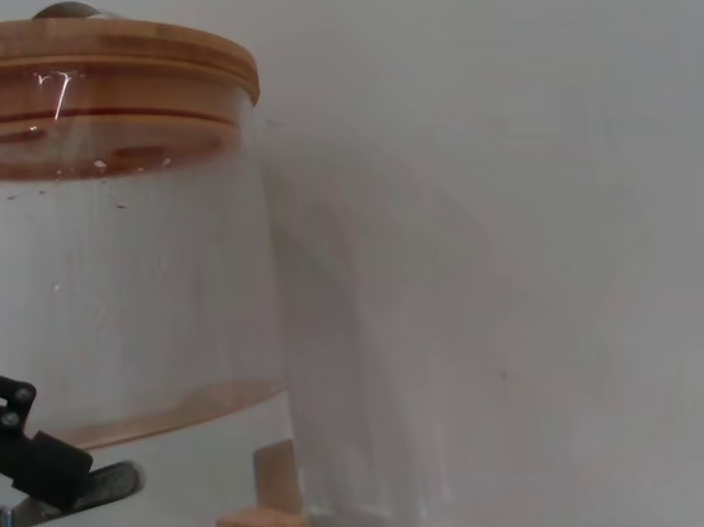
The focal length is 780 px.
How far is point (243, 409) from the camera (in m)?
0.31
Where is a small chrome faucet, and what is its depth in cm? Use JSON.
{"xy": [97, 487], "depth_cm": 27.5}
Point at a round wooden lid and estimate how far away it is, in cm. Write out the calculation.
Location: (122, 73)
Opposite edges: (129, 20), (129, 174)
Size in pixels = 174 − 20 = 154 px
Physical size ≈ 5.4 cm
Distance from the camera = focal length × physical size / size in pixels = 780 × 5.4 / 154 = 27.4 cm
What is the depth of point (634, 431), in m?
0.36
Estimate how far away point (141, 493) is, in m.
0.28
